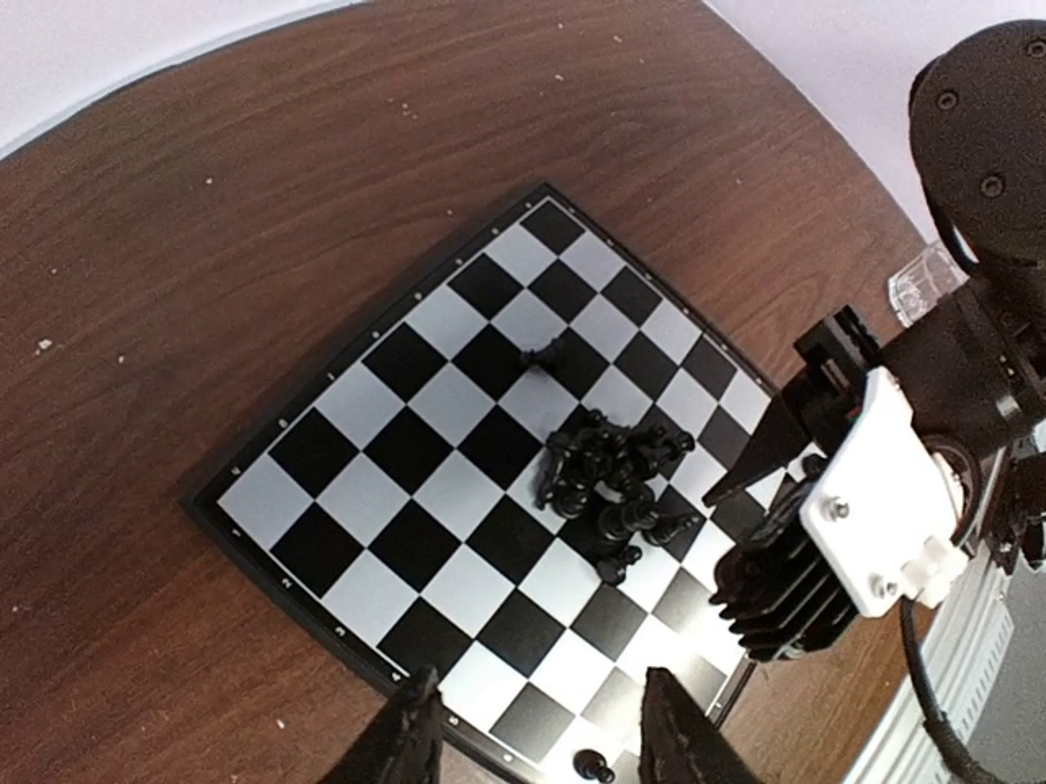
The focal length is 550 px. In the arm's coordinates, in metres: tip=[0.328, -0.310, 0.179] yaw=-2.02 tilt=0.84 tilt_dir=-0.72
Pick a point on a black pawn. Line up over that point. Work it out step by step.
Black pawn: pixel (590, 763)
Where the gripper would land: (443, 645)
Error right in the picture ≈ 0.072 m
Error up in the picture ≈ -0.061 m
Picture right, in the arm's axes = (cos(yaw), sin(yaw)) = (cos(-2.02), sin(-2.02)) = (-0.434, -0.901)
Picture up, in the arm's axes = (-sin(yaw), cos(yaw)) = (0.901, -0.434)
Move = error right * picture right + error up * picture up = 0.072 * (-0.434, -0.901) + (-0.061) * (0.901, -0.434) = (-0.086, -0.038) m
New position = tip + move = (0.328, -0.310) + (-0.086, -0.038) = (0.242, -0.348) m
Length of the move = sqrt((-0.086)^2 + (-0.038)^2) = 0.094 m
Lined up already (within 0.02 m)? 0.094 >= 0.02, so no
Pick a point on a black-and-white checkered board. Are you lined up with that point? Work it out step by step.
Black-and-white checkered board: pixel (376, 505)
Where the gripper would land: (443, 645)
Error right in the picture ≈ -0.033 m
Error up in the picture ≈ 0.062 m
Picture right, in the arm's axes = (cos(yaw), sin(yaw)) = (cos(-2.02), sin(-2.02)) = (-0.434, -0.901)
Picture up, in the arm's axes = (-sin(yaw), cos(yaw)) = (0.901, -0.434)
Move = error right * picture right + error up * picture up = -0.033 * (-0.434, -0.901) + 0.062 * (0.901, -0.434) = (0.070, 0.003) m
New position = tip + move = (0.328, -0.310) + (0.070, 0.003) = (0.398, -0.307) m
Length of the move = sqrt(0.070^2 + 0.003^2) = 0.070 m
Lined up (within 0.02 m)? 0.070 >= 0.02, so no
